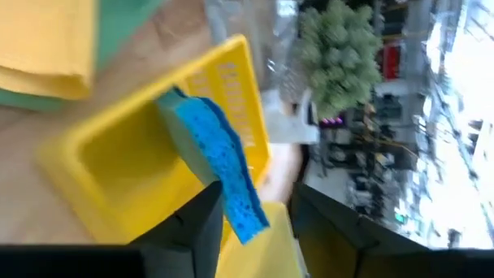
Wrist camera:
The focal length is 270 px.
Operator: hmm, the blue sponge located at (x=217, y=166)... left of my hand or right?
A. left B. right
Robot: A. left
